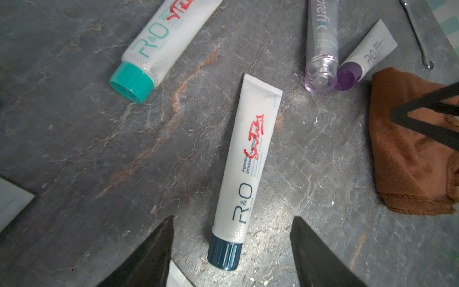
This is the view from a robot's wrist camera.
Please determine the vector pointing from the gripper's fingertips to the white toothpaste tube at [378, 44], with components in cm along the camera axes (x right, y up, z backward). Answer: [22.6, 18.7, -14.9]
